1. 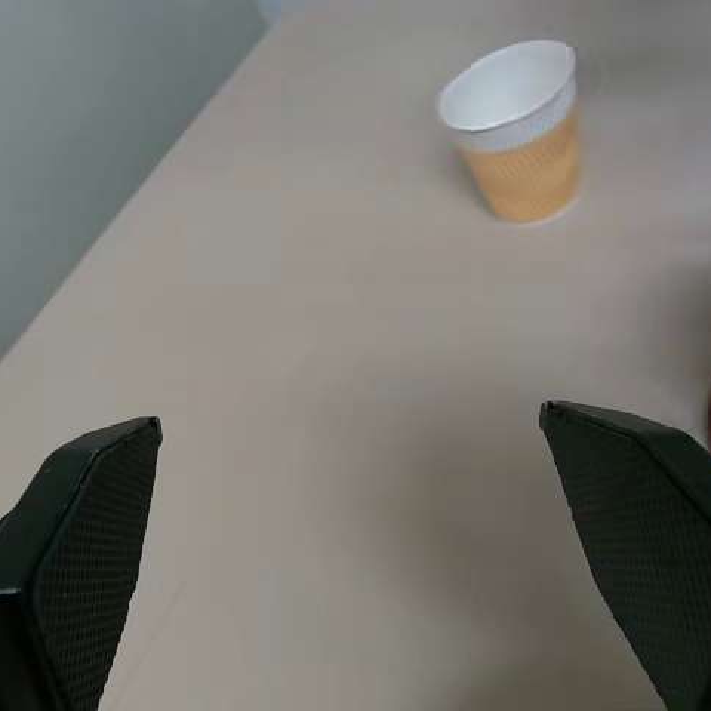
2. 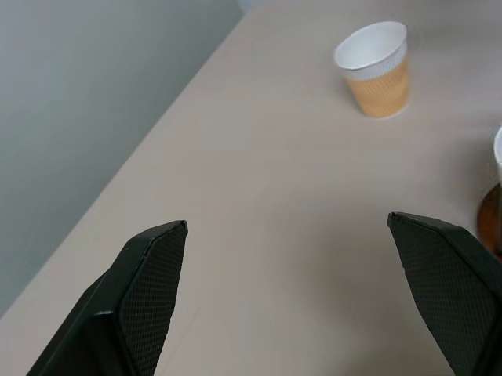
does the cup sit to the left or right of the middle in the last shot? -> right
